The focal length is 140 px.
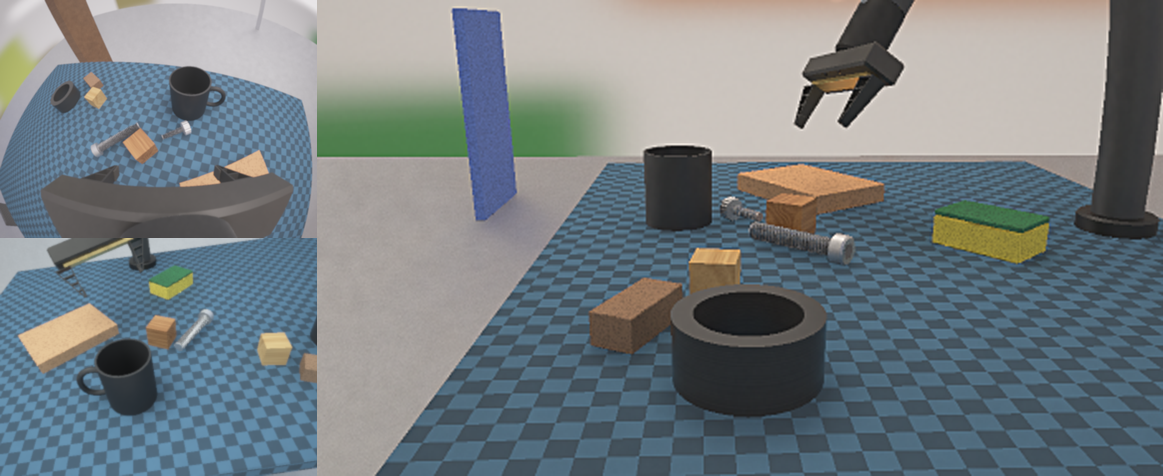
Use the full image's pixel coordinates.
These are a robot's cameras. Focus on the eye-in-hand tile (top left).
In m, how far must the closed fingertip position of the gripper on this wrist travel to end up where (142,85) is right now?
0.288

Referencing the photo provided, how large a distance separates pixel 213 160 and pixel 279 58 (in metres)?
2.363

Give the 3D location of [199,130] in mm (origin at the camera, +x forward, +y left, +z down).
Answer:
(285, -90, 25)

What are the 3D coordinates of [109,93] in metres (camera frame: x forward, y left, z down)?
(0.385, 0.149, -0.079)

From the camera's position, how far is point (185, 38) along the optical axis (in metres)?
1.777

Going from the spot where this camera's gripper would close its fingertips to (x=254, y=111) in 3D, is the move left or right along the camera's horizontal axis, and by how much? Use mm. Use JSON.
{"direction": "right", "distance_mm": 235}

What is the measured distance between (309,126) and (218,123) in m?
1.622

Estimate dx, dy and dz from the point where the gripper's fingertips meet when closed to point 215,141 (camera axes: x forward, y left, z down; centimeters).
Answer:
(12.6, -11.2, -1.2)

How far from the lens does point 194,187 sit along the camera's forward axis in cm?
7.0

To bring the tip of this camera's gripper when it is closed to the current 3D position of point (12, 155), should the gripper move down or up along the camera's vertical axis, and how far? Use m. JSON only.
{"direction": "down", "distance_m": 0.105}

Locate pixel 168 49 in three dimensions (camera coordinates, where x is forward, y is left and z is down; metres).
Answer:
(1.653, -0.137, -0.938)

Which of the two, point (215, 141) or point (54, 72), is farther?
point (54, 72)

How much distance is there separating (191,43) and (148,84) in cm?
168.5

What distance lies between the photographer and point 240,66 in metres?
1.333

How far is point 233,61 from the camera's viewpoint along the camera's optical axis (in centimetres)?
138.8

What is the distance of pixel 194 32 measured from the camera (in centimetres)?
184.2

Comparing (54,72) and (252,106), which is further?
(54,72)

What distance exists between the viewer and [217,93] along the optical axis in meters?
0.327

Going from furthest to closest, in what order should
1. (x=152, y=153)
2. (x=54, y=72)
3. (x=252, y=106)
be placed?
(x=54, y=72)
(x=252, y=106)
(x=152, y=153)

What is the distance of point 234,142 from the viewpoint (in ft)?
0.846

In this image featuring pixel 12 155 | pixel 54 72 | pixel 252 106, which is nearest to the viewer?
pixel 252 106

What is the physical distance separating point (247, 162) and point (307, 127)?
28.3cm

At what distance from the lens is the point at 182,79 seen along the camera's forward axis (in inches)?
11.54

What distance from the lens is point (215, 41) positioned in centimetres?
164.8

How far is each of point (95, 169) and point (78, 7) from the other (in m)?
1.338

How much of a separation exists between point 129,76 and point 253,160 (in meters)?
0.403

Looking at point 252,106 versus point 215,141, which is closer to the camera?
point 215,141
